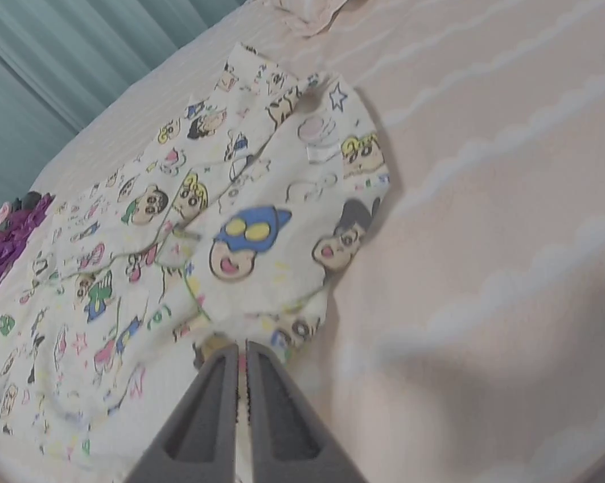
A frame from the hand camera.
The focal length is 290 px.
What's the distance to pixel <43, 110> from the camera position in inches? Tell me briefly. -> Somewhere near 48.0 inches.
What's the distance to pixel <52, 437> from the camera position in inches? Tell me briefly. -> Somewhere near 7.2 inches.
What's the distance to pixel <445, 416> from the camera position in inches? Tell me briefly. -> Somewhere near 4.6 inches.
